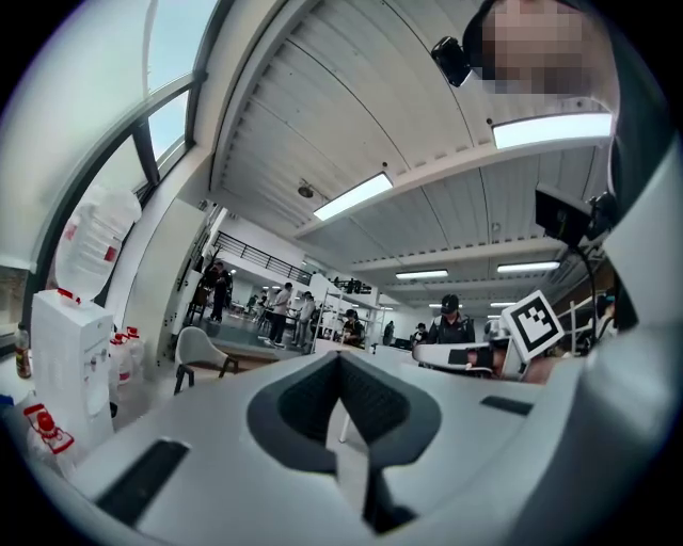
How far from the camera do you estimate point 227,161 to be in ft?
6.027

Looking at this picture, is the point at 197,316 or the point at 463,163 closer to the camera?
the point at 463,163

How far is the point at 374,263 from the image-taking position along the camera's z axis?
4.079 meters

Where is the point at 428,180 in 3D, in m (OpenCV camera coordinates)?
(0.929, -0.983, 1.425)

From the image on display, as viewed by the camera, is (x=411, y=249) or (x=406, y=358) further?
(x=411, y=249)

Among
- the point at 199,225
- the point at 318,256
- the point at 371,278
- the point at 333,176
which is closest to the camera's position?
the point at 199,225

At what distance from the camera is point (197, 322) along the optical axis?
9.008ft

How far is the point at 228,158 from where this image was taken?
1.778 m

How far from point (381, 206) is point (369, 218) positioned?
0.347 m

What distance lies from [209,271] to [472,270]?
583.2 centimetres

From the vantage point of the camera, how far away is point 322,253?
13.051 feet

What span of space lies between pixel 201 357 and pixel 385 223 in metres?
2.917

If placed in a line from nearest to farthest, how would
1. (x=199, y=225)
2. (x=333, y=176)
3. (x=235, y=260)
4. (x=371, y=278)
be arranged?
(x=199, y=225)
(x=333, y=176)
(x=371, y=278)
(x=235, y=260)

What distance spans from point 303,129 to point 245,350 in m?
3.436

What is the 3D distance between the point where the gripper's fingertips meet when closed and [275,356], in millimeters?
3385

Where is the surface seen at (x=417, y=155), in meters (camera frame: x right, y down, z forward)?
(0.820, -1.256, 1.370)

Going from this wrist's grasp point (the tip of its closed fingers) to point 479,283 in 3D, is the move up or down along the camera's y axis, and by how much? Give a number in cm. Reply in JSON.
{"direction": "down", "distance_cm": 18.9}

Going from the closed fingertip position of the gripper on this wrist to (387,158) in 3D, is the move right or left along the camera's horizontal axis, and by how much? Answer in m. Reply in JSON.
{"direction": "right", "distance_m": 0.522}

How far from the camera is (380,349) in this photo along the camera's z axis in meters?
1.339

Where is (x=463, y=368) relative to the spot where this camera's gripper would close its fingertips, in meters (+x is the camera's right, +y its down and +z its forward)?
(0.145, 0.063, 0.044)

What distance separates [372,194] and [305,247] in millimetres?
2344

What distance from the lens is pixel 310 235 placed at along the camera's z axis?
3.546 m

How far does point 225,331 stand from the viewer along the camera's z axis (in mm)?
3048

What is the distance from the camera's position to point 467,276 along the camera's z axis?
3689mm

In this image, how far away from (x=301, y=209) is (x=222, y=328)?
3130 millimetres

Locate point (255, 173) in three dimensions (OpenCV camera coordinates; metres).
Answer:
(-1.263, -1.529, 2.039)

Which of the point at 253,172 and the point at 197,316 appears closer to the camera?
the point at 253,172
